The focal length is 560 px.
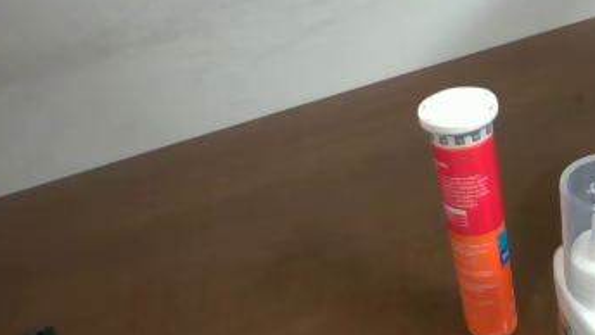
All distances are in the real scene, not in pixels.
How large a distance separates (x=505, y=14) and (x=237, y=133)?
32.6 centimetres

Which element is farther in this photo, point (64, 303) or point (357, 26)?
point (357, 26)

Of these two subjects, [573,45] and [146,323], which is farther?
[573,45]

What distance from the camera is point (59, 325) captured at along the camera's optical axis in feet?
1.40

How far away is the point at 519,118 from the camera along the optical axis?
477mm

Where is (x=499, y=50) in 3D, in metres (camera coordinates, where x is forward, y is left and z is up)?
(0.610, -0.226, 0.131)

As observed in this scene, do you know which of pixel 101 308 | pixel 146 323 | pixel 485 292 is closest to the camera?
pixel 485 292

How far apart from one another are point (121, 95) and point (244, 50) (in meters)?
0.14

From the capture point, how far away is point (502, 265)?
0.27 m

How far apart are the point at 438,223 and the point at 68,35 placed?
1.361 ft

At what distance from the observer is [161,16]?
1.893 ft

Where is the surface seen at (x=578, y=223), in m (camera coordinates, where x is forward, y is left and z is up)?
(0.172, -0.090, -0.018)

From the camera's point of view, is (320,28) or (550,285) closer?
(550,285)

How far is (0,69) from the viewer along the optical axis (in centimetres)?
58.8

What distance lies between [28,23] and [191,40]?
0.511 ft

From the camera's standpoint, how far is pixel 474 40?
24.25 inches

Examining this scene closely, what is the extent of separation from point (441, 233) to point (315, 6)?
0.31 metres

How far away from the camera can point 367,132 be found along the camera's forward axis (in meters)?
0.54

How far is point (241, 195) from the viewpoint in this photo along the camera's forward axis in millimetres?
505

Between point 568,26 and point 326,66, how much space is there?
0.919 feet

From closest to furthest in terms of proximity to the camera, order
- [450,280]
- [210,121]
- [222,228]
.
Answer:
[450,280] < [222,228] < [210,121]

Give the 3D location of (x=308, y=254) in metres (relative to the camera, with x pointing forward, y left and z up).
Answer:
(0.408, -0.009, -0.063)

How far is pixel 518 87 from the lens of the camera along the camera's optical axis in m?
0.53
